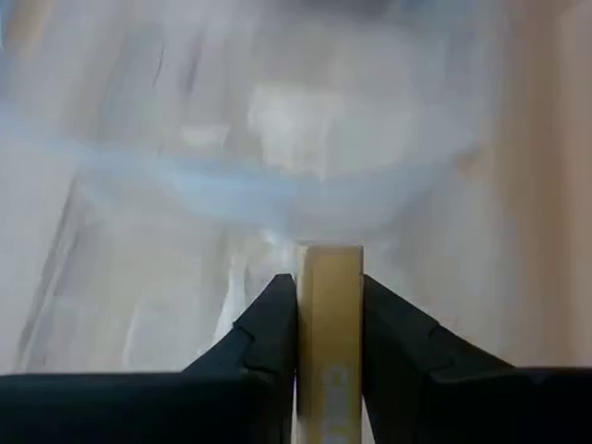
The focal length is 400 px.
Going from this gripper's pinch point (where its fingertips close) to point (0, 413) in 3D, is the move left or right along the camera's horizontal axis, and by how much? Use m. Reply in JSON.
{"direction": "left", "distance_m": 0.034}

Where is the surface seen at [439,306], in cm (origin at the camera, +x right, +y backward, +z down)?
(6.6, -18.6, 3.9)

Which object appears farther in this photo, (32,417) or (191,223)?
(191,223)

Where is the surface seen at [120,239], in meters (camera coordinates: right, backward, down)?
(-0.091, -0.202, 0.009)

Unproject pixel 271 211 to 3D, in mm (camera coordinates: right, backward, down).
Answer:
(-12, -201, -5)

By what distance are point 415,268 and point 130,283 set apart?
0.456ft

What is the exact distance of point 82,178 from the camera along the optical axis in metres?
0.214

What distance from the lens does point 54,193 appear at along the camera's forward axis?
212mm

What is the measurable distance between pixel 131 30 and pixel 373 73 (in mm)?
151

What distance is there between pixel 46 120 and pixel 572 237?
0.942 feet

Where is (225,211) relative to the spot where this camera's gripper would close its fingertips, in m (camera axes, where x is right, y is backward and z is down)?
(-0.043, -0.092, -0.025)

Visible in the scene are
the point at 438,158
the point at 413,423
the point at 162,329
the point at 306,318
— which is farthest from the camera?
the point at 438,158

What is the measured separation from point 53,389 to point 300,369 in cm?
5.6

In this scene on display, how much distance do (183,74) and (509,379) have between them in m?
0.235

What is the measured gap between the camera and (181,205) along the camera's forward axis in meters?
0.204

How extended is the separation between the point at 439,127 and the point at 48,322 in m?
0.223

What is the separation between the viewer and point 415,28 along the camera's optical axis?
0.773 ft

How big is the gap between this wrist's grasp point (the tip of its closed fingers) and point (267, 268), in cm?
8.7

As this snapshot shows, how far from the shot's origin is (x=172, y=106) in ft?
0.741

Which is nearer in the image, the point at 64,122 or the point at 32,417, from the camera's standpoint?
the point at 32,417

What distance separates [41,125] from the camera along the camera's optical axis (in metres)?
0.225

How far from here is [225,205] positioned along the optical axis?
20.3cm

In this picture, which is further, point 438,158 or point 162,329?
point 438,158

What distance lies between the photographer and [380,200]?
0.203 m

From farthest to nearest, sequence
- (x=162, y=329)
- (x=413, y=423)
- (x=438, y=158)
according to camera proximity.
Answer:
(x=438, y=158)
(x=162, y=329)
(x=413, y=423)

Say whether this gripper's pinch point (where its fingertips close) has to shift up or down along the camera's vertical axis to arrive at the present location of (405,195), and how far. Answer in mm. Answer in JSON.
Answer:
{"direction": "up", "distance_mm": 33}

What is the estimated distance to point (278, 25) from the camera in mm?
241
